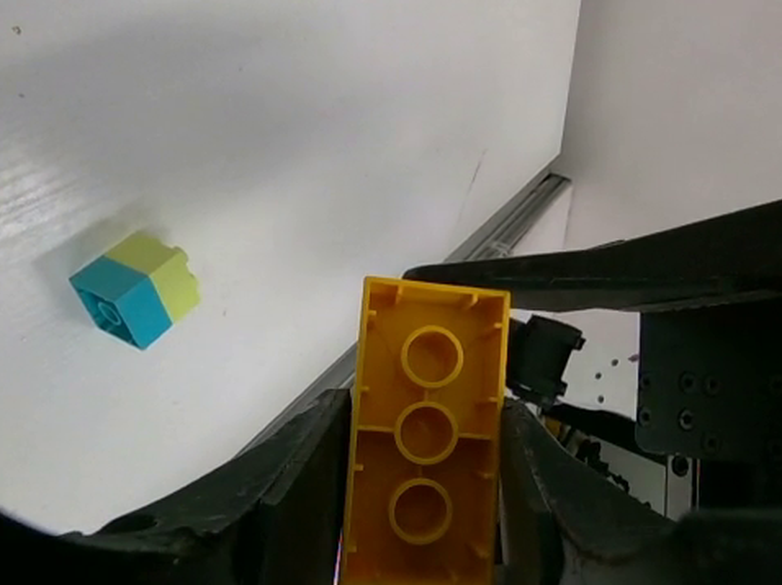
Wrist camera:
How wide do my fingers need to spread to hold the lime-and-teal brick at (x=138, y=290), in centimetres? Leave out the unit.

5.2

Camera-to-lime-and-teal brick at (x=138, y=290) range, in centimetres? Leave out the unit.

28.0

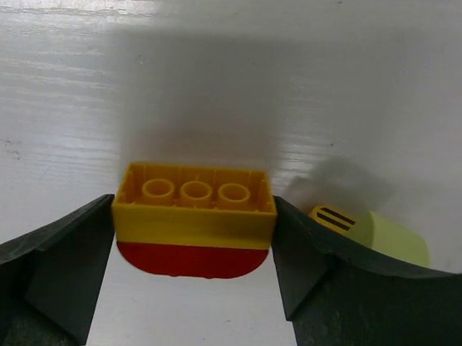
How wide do my fingers need to spread to hold the yellow lego at (x=171, y=205), in centimetres? Leave out the unit.

3.2

Camera-to-yellow lego at (x=171, y=205) range, in centimetres? Leave out the unit.

12.7

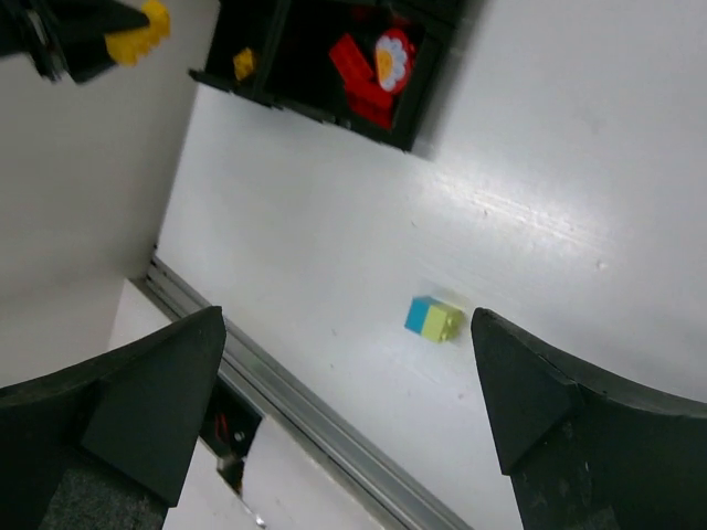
How wide do my fingers need to spread to hold the red lego at (x=347, y=57), in centimetres? Leave out the unit.

3.2

Camera-to-red lego at (x=347, y=57) range, in centimetres? Leave out the unit.

47.4

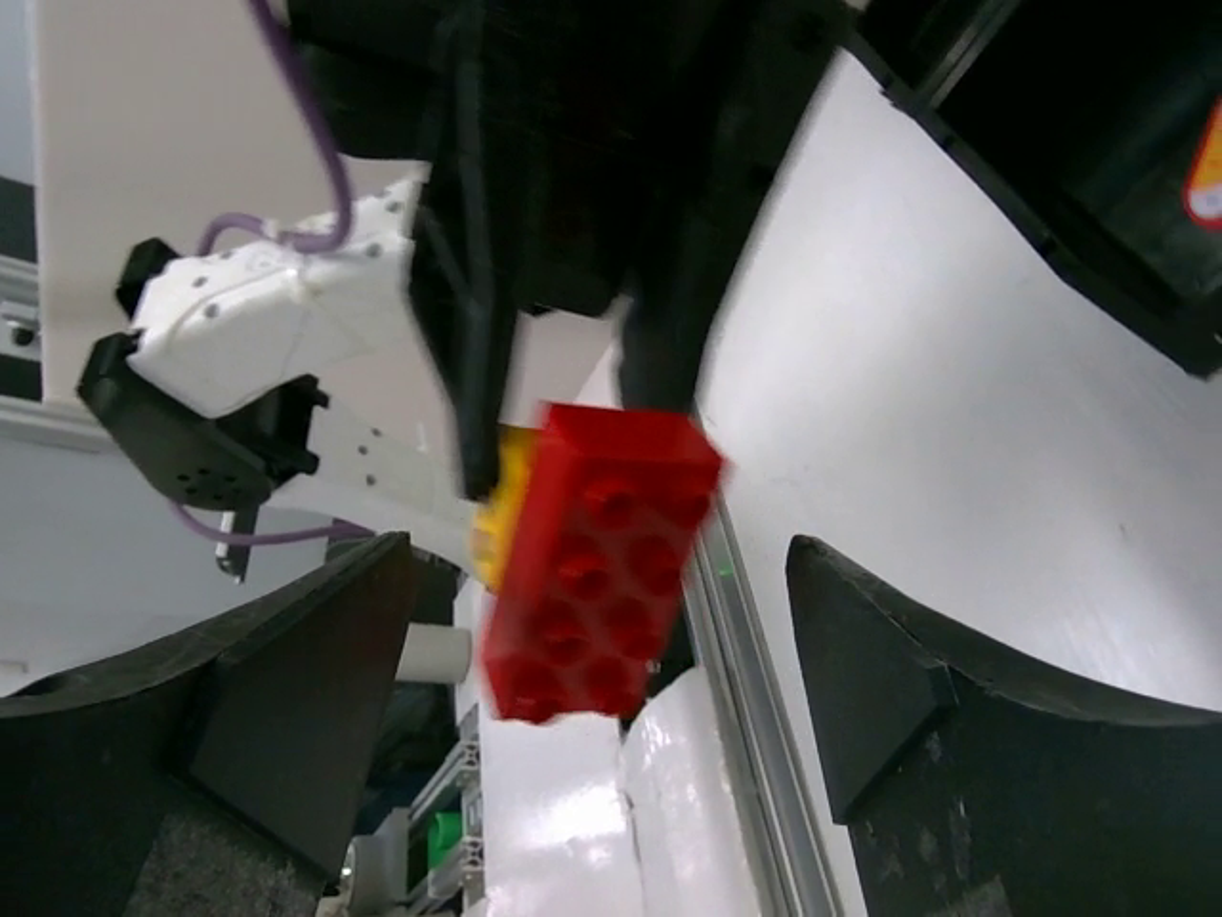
Camera-to-red lego at (x=621, y=488) range, in centimetres? Leave out the unit.

12.5

